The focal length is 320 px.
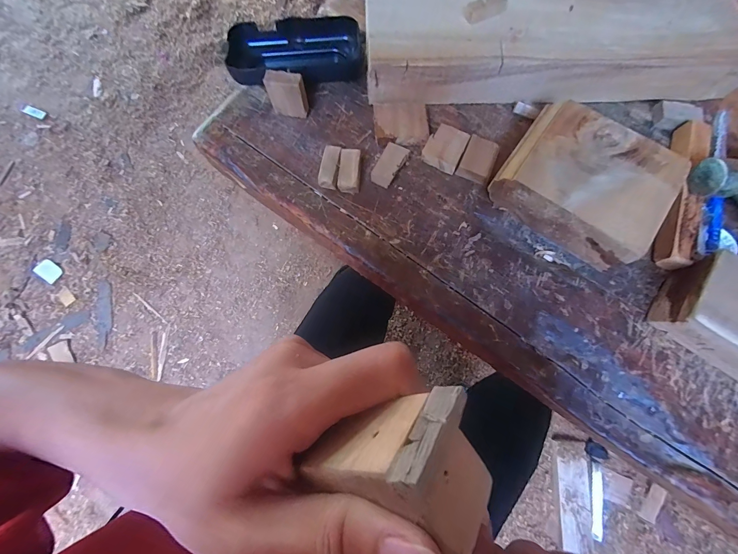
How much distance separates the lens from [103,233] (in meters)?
1.184

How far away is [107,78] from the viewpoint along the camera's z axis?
145.0cm

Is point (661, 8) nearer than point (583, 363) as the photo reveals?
No

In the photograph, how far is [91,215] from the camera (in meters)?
1.207

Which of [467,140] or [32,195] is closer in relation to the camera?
[467,140]

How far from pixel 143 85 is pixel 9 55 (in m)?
0.738

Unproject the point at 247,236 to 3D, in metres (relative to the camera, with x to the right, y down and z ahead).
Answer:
(-0.461, -0.154, 1.215)

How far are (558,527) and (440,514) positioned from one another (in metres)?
1.245

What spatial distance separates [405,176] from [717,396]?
0.264 metres

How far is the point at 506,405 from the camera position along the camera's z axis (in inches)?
22.89

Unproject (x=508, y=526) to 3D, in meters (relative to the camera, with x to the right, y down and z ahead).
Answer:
(0.433, 0.775, 0.997)

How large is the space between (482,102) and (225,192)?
1.184 meters

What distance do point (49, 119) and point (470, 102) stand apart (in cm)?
184.9

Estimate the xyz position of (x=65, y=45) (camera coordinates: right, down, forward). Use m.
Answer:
(-1.491, -1.141, 1.578)

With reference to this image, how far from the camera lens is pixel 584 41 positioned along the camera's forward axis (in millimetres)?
252

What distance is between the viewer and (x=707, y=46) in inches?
10.13

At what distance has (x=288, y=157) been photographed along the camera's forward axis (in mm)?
261

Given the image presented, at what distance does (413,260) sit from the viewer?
0.783 feet

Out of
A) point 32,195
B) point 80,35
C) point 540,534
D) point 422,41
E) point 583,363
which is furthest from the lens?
point 80,35

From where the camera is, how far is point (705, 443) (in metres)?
0.207

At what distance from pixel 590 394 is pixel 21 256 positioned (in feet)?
5.500

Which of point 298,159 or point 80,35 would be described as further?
point 80,35

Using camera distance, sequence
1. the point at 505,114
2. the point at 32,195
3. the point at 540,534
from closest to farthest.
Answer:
1. the point at 505,114
2. the point at 540,534
3. the point at 32,195
